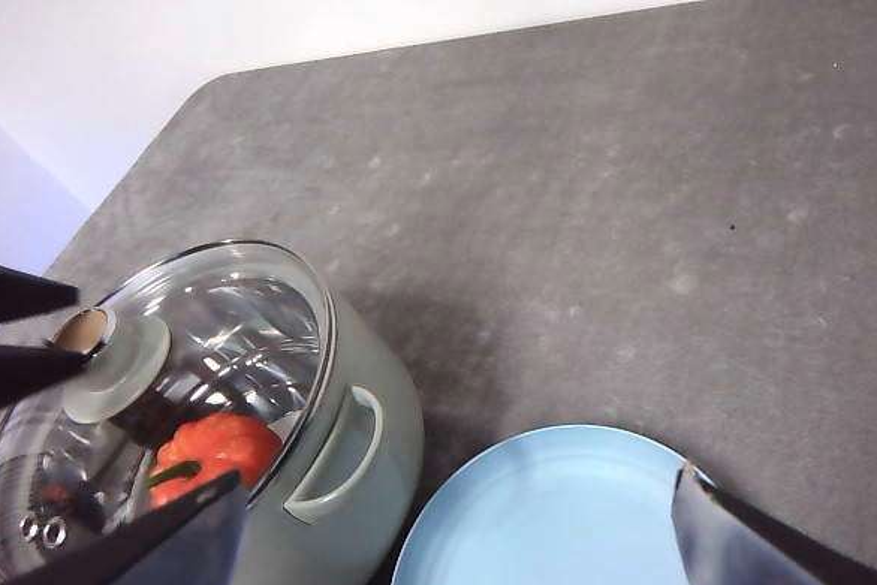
**To aim at the plate at 554,570, where should the TCP go, across and up or down?
(A) 5.4cm left; 18.0cm down
(B) 5.4cm left; 18.0cm up
(C) 5.4cm right; 18.0cm up
(D) 5.4cm right; 18.0cm down**
D

**Could you estimate how far the knob at 120,367 is from the camera?
(A) 95.3cm
(B) 157.7cm
(C) 57.6cm
(D) 34.8cm**
D

**Which way is the knob at 120,367, left or right of the gripper jaws?
(A) left
(B) right**
A

**The plate at 554,570: still ahead of the fingertips after they advance 40cm in the direction they face?
(A) No
(B) Yes**
A

